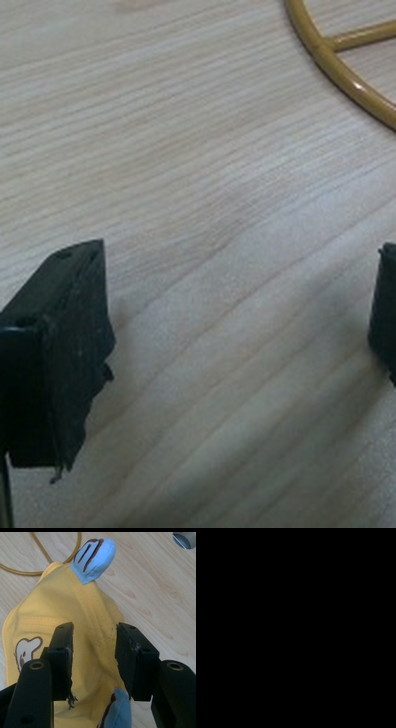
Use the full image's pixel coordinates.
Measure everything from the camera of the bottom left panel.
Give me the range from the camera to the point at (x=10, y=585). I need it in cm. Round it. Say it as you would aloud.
Twenty-four centimetres
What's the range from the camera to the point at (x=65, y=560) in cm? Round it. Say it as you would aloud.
Twenty-seven centimetres
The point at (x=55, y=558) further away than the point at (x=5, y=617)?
Yes
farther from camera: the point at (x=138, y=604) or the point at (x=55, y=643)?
The point at (x=138, y=604)
